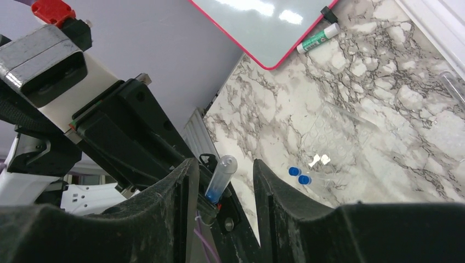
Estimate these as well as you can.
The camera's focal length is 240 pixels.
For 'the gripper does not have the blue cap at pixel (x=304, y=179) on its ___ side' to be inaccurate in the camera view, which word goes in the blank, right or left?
Right
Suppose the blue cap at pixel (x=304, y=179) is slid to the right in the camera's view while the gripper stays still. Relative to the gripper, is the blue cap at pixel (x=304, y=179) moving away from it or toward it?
Away from it
